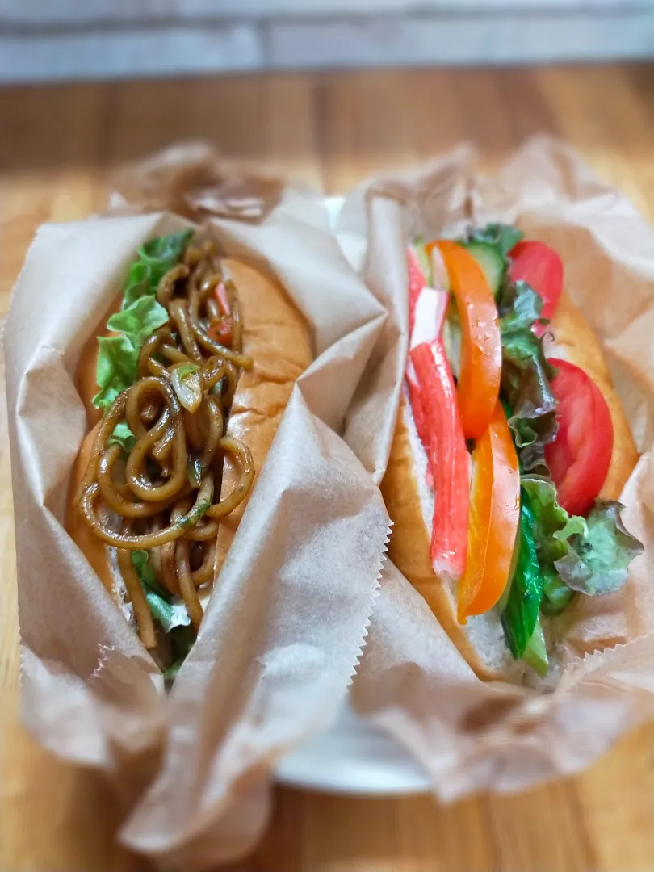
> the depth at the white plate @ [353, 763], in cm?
29.1 centimeters
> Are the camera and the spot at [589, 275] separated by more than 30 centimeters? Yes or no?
yes
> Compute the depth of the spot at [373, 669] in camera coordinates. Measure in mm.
327 millimeters
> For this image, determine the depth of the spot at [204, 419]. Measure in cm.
34.3 centimeters
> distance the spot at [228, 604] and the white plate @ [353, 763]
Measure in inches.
2.5 inches
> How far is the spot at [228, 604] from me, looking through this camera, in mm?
311 millimeters
